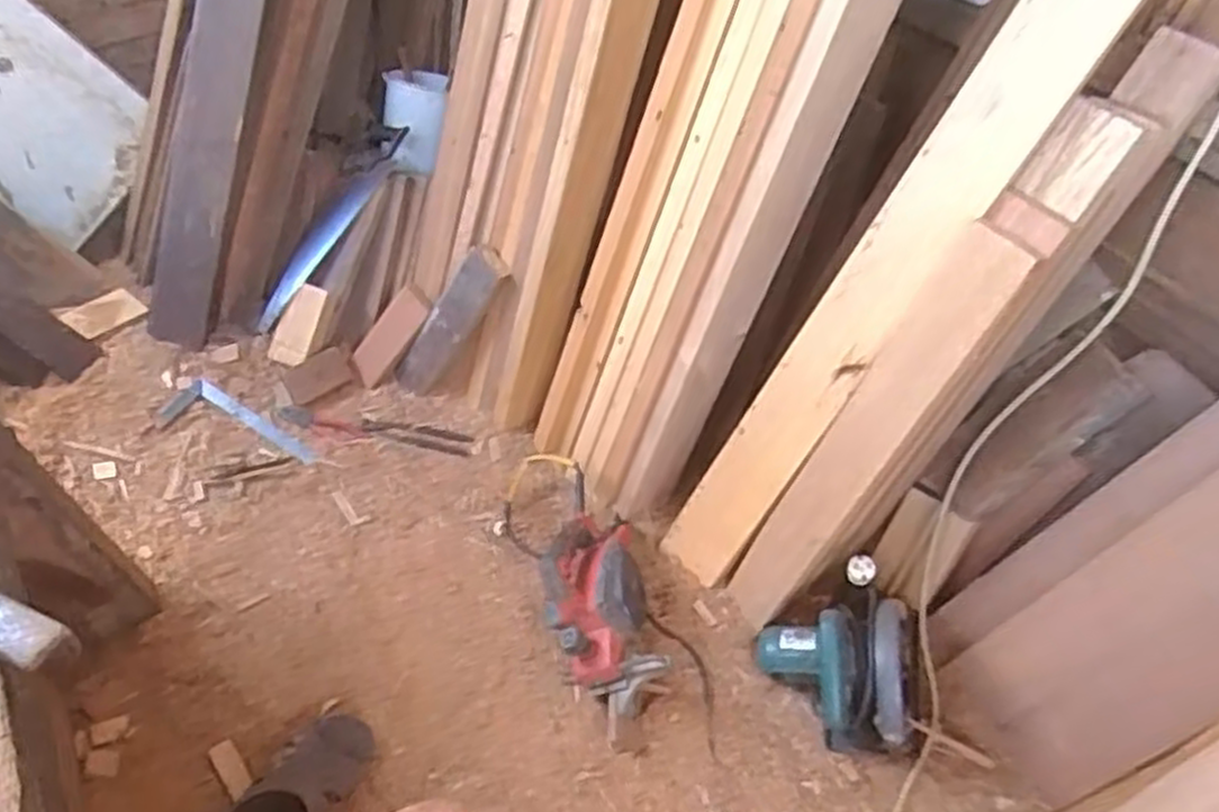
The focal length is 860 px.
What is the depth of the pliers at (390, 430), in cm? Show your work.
Edges: (281, 417), (476, 445)
Physical size across the view ≈ 37.7 cm
Apparent size = √((476 − 281)² + (445 − 417)²) = 197 px
Depth = focal length × physical size ÷ apparent size = 860 × 37.7 ÷ 197 = 164.6 cm
